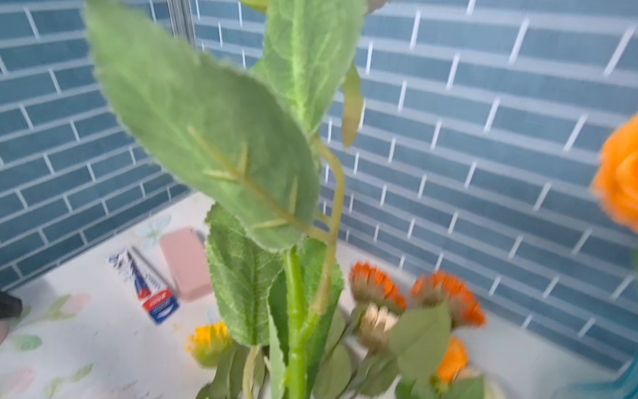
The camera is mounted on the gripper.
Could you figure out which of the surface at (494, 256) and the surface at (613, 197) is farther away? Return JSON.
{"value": "surface at (494, 256)"}

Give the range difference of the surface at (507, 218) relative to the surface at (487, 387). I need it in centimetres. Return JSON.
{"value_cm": 11.1}

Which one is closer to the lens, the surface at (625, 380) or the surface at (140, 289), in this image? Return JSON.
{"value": "surface at (625, 380)"}

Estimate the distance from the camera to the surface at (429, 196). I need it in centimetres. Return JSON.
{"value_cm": 55.0}

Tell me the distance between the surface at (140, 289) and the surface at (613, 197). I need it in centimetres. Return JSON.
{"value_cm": 57.6}

